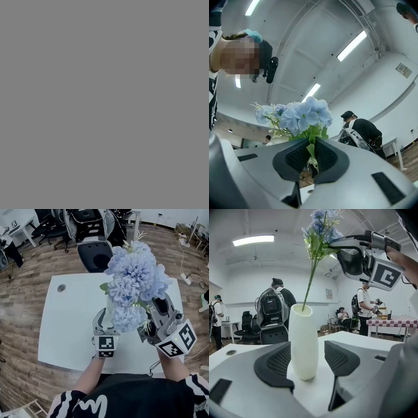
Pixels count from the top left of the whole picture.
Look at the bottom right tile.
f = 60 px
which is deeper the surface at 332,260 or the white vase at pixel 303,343 surface at 332,260
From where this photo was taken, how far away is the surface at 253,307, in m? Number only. 1.71
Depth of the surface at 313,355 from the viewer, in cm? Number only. 12
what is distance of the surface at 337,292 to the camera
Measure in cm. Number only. 343
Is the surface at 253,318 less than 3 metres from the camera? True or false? True.
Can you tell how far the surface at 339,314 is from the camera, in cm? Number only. 290
